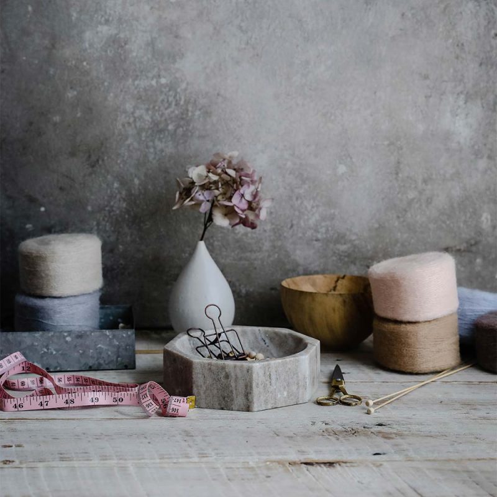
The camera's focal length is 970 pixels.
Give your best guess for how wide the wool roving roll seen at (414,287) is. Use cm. 9.8
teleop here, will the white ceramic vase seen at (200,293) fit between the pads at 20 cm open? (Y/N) Y.
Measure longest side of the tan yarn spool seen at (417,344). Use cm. 9.9
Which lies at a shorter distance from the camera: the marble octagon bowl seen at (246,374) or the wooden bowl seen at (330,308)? marble octagon bowl
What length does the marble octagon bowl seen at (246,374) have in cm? 16.4
